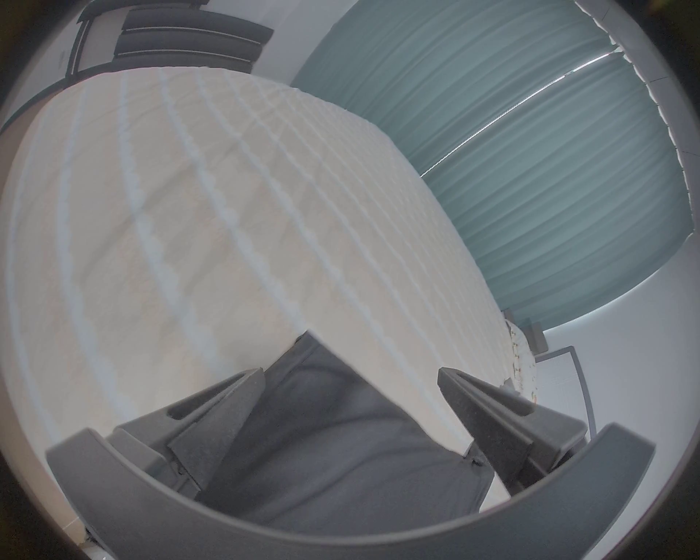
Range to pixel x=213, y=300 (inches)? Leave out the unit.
5.1

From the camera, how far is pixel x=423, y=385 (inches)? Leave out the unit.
9.8

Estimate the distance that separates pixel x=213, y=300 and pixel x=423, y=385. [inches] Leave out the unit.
11.3

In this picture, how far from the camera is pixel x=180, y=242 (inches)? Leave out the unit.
4.9

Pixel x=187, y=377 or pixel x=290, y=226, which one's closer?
pixel x=187, y=377

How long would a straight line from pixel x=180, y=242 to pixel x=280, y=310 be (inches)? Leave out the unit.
4.2

